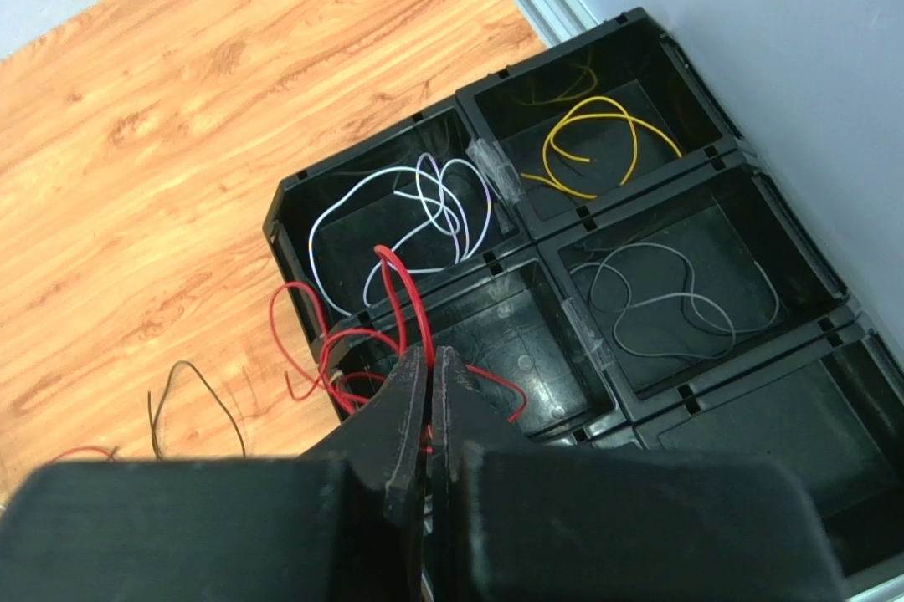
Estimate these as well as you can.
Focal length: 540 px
Q: If we moved the black organizer tray at x=634, y=59 instead of the camera, which way sideways would it need to go to be horizontally centred in the photo?
A: left
Q: Assuming the black organizer tray at x=634, y=59 stays put, should the black compartment tray at x=716, y=216 be carried down or up in the picture to reach it?
A: up
Q: Would you say the black compartment tray at x=716, y=216 is narrower than 60 millimetres?
A: No.
